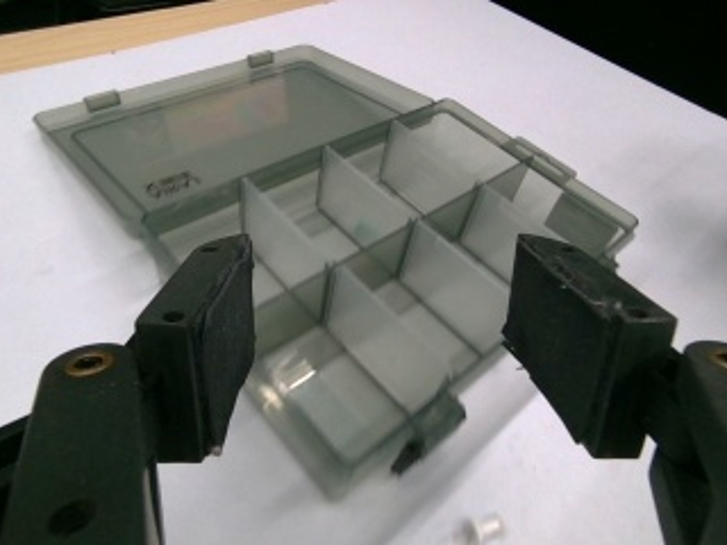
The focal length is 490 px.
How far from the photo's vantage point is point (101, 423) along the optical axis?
58 millimetres

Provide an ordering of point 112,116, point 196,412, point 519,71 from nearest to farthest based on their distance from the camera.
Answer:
point 196,412, point 112,116, point 519,71

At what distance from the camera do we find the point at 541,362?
0.318ft

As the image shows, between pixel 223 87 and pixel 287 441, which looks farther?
pixel 223 87

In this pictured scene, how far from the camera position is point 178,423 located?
0.242 ft

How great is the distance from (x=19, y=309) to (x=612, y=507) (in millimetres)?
254

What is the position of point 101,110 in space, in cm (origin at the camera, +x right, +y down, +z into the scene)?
(-15.4, -9.6, 28.3)

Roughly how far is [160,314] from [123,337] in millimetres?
150

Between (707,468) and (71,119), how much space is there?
12.51 inches

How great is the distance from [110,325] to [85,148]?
0.367ft

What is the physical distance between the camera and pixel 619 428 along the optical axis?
8.0 cm

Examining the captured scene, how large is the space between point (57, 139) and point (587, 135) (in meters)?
0.36

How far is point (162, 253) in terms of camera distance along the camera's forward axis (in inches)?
7.37

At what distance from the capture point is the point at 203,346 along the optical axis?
0.07 m

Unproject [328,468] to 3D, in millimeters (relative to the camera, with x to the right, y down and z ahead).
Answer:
(-11, 60, 150)

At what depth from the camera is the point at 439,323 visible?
0.763ft

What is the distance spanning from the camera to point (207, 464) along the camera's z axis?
0.579 feet

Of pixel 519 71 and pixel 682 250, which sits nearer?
pixel 682 250

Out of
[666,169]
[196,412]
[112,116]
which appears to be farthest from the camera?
[666,169]

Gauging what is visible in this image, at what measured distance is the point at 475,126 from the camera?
0.941ft

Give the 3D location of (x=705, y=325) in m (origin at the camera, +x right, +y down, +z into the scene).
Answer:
(0.182, 0.028, 0.265)

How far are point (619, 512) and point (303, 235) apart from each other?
163 millimetres
